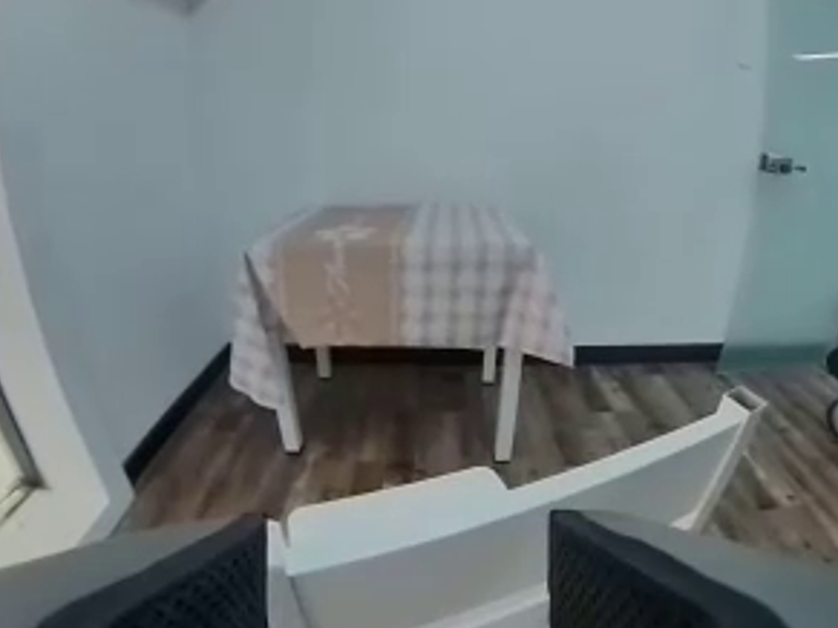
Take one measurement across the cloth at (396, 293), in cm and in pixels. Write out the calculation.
Actual span ~ 86.6 cm
Edge pixels: (236, 317), (547, 271)
Span in pixels = sqrt((547 - 236)**2 + (317 - 271)**2) = 314 px
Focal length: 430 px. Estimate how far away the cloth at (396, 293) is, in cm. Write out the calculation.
Depth = focal length * actual span / span in pixels = 430 * 86.6 / 314 = 118.6 cm
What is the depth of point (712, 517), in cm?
112.3
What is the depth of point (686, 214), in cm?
173.8
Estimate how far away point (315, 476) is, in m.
1.34
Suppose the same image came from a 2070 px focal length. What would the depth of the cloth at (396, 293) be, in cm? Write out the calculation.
Depth = focal length * actual span / span in pixels = 2070 * 86.6 / 314 = 570.9 cm
